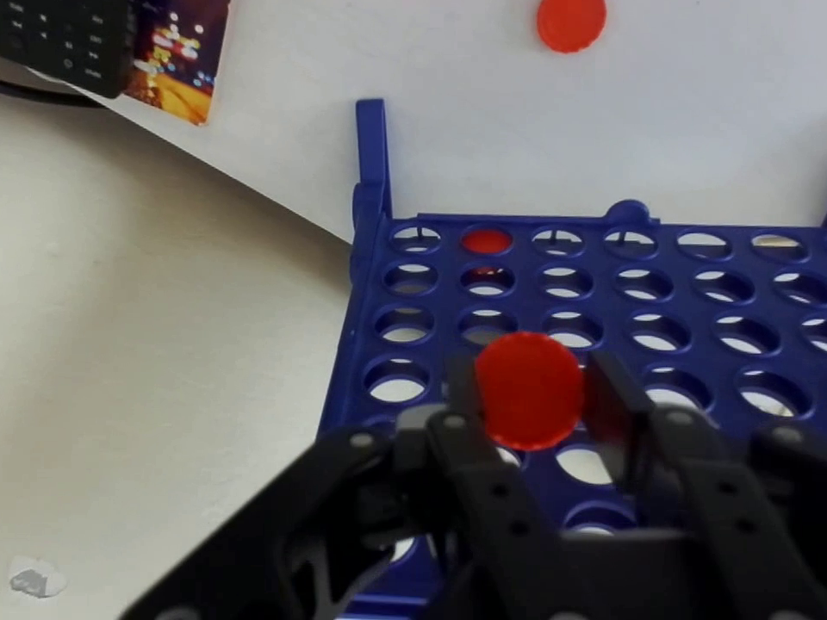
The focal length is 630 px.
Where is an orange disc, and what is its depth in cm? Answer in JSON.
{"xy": [529, 373], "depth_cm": 16.4}
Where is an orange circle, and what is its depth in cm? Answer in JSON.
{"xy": [571, 31], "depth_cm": 29.9}
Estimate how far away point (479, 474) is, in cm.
10.1
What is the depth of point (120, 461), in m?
0.286
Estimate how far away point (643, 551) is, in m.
0.093
